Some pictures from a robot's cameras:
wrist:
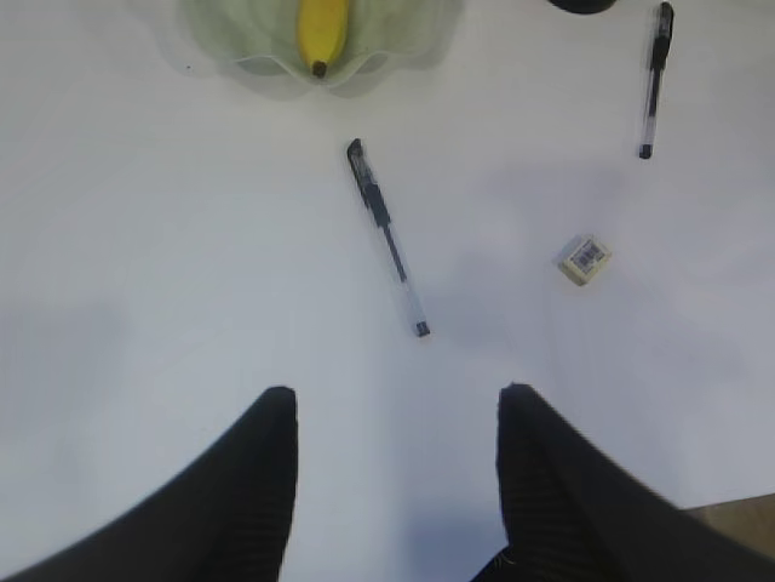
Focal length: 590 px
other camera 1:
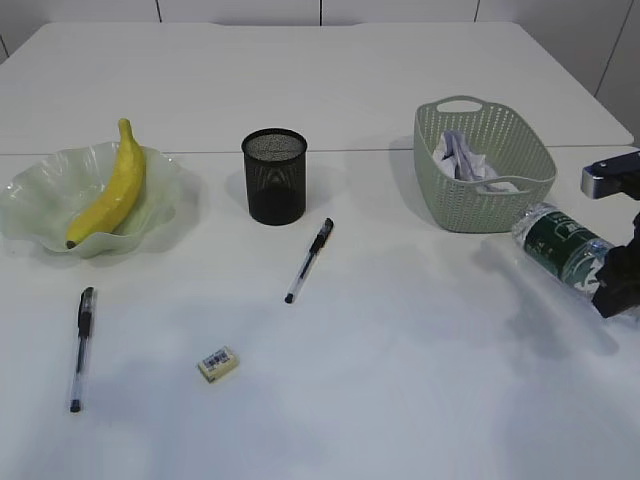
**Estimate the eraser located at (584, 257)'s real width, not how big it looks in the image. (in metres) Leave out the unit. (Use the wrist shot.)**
0.024

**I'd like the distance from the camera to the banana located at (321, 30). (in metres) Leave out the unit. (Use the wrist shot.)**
0.413

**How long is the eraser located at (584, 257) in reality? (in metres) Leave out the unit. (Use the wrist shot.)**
0.034

